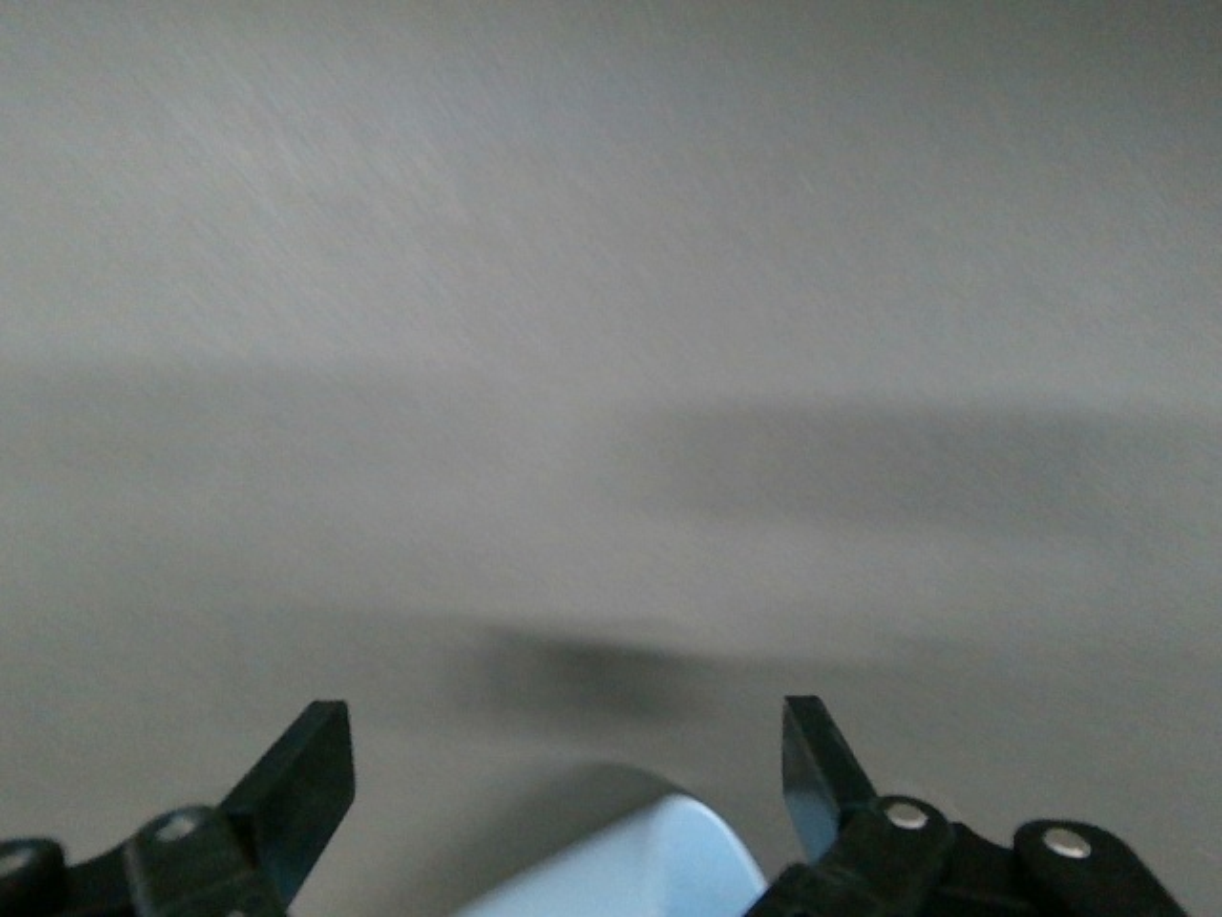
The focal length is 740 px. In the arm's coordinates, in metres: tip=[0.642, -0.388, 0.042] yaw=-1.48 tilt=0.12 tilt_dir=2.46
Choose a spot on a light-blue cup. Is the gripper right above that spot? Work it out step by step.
Light-blue cup: pixel (669, 860)
Where the gripper would land: (594, 657)
Error right in the image ≈ 0.021 m
Error up in the image ≈ -0.056 m
Image right, in the arm's axes = (cos(yaw), sin(yaw)) = (cos(-1.48), sin(-1.48)) = (0.091, -0.996)
Image up, in the arm's axes = (-sin(yaw), cos(yaw)) = (0.996, 0.091)
Move = error right × image right + error up × image up = 0.021 × (0.091, -0.996) + (-0.056) × (0.996, 0.091) = (-0.054, -0.026) m
Target = tip + move = (0.642, -0.388) + (-0.054, -0.026) = (0.588, -0.414) m
Distance to move = √((-0.054)² + (-0.026)²) = 0.060 m
Lined up (within 0.02 m)? 0.060 ≥ 0.02, so no
